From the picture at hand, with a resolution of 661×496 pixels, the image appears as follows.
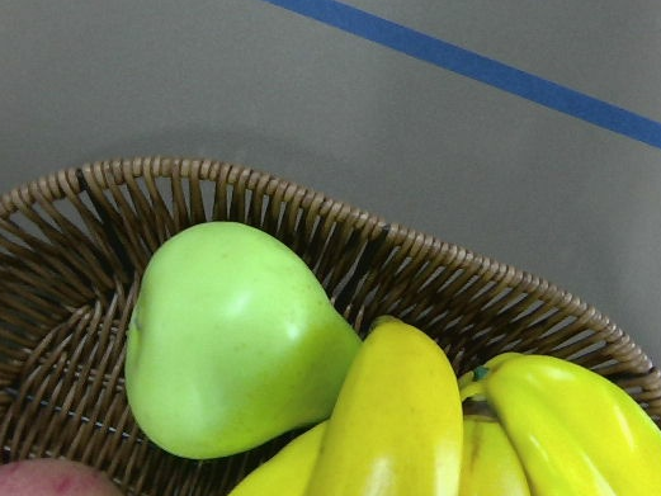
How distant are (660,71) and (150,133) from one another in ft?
0.715

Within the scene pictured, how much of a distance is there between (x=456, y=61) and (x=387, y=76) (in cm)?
3.0

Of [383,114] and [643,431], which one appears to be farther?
[383,114]

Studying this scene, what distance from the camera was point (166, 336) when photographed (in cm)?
16.9

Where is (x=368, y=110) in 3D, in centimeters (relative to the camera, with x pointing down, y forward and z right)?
(-5.7, 24.3, 1.6)

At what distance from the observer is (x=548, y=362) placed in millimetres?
163

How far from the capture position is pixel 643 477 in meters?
0.145

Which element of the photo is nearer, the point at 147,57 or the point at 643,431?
the point at 643,431

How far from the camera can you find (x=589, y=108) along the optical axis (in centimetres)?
25.0

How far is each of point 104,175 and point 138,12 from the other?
0.082 meters

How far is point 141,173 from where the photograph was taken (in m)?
0.197

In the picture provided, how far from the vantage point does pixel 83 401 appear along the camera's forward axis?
22.4 cm

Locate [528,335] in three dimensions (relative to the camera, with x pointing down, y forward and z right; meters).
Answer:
(0.032, 0.218, 0.073)

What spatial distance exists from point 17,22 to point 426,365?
0.209m

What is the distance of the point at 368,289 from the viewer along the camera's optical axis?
22.2 centimetres

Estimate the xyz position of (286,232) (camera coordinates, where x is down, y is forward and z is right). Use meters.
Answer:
(-0.006, 0.212, -0.016)

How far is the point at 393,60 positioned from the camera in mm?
243

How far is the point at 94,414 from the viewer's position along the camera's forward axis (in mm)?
224

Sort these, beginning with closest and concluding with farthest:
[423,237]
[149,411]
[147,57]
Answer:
[149,411], [423,237], [147,57]

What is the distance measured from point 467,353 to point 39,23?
0.215m

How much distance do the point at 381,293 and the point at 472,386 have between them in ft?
0.208

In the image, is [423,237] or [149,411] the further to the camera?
[423,237]

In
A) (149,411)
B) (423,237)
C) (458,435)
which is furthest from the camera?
(423,237)
